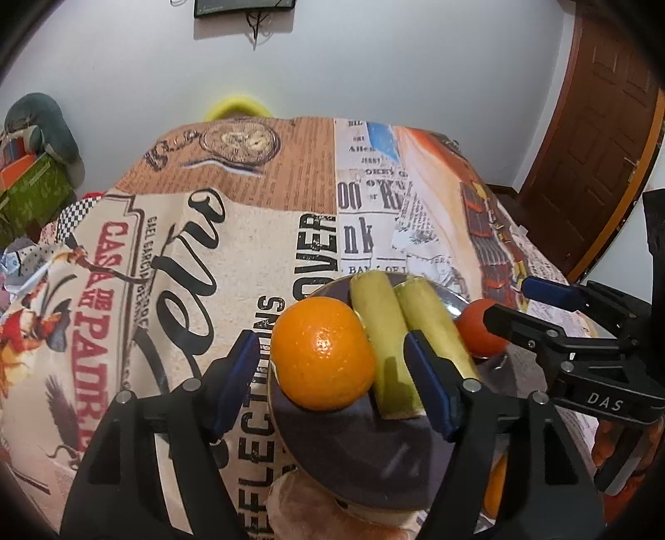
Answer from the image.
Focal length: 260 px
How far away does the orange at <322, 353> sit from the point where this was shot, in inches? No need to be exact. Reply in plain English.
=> The depth is 5 inches.
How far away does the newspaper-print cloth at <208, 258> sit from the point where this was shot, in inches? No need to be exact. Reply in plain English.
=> The depth is 9 inches.
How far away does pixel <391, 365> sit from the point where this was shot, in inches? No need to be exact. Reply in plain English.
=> The depth is 6 inches.
